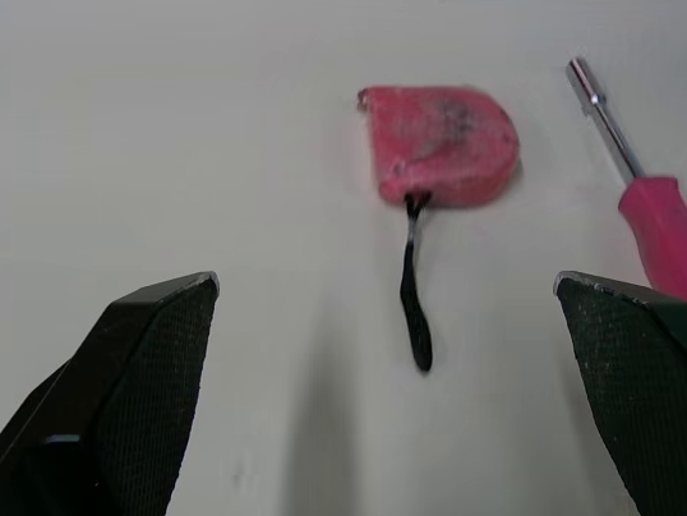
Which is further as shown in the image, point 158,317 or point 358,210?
point 358,210

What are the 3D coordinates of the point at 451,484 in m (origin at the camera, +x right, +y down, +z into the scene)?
(0.027, 0.057, 0.125)

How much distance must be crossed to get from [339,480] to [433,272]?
72 mm

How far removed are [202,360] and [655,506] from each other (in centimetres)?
7.7

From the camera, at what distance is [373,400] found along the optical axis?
140 millimetres

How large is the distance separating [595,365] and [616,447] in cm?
1.4

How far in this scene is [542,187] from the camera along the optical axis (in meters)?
0.19

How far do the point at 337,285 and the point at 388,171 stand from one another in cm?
4.9

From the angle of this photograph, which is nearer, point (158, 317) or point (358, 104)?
point (158, 317)

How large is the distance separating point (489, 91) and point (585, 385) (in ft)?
0.57

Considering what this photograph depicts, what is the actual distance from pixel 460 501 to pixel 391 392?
33mm

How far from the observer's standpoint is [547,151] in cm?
20.5

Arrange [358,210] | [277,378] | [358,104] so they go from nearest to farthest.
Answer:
[277,378] → [358,210] → [358,104]

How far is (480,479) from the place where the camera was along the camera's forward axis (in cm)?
12.5

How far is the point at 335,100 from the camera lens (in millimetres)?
220

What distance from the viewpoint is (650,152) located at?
207 millimetres

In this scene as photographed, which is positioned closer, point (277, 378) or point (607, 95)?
point (277, 378)

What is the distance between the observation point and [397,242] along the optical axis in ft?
0.57

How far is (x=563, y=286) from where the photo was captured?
0.10 meters

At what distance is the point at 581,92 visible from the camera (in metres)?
0.23

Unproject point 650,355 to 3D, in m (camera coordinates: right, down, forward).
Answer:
(0.045, 0.014, 0.072)

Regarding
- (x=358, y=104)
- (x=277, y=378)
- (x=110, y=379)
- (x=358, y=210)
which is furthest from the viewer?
(x=358, y=104)

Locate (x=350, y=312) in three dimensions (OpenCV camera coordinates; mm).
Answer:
(2, 17, 156)
